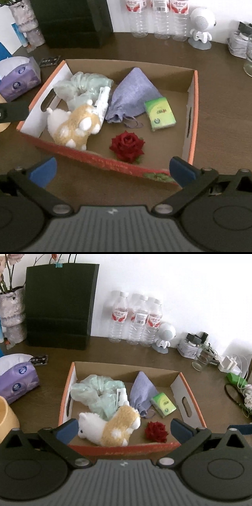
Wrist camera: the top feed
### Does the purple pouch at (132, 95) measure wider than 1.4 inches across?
Yes

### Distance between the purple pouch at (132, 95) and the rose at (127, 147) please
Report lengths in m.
~0.116 metres

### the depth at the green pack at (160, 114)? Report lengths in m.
~0.343 metres

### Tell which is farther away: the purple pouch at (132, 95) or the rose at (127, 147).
The purple pouch

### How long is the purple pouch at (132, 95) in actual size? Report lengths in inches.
~5.1 inches

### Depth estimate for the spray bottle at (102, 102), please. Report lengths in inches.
~14.4 inches

